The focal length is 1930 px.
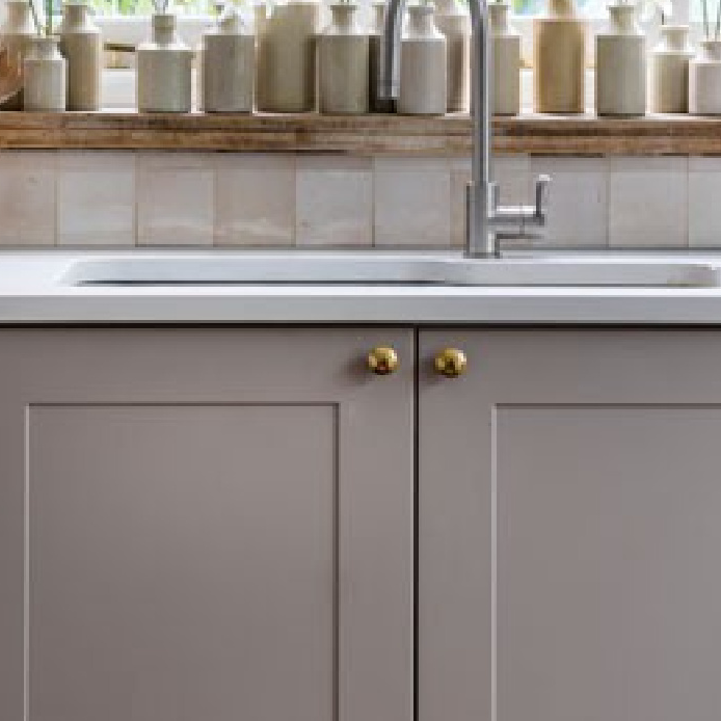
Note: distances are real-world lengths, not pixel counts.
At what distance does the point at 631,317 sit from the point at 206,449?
0.53 m

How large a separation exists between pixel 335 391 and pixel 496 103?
0.85 m

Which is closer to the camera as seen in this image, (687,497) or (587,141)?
(687,497)

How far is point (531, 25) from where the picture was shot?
3.12 m

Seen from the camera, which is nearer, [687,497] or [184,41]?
[687,497]

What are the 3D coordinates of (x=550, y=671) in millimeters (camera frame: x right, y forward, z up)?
(230, 2348, -377)

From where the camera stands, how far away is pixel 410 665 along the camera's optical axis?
234 cm

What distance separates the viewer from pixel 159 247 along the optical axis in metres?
3.03

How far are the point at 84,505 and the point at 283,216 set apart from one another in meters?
0.85

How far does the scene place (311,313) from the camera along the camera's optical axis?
2298 mm

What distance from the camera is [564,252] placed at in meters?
3.00

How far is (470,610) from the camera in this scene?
7.68 ft

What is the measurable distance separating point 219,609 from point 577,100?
1124 mm

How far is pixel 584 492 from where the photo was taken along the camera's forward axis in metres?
2.33

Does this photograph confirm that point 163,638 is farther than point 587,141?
No

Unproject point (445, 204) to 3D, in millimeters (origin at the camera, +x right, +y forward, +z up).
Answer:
(134, 3043, 247)

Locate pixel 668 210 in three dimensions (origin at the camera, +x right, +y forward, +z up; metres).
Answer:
(0.49, 3.05, 0.24)

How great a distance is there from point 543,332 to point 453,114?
79 centimetres

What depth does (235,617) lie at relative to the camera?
2.33m

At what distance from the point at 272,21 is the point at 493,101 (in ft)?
1.21

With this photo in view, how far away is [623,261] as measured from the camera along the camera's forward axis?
285 centimetres
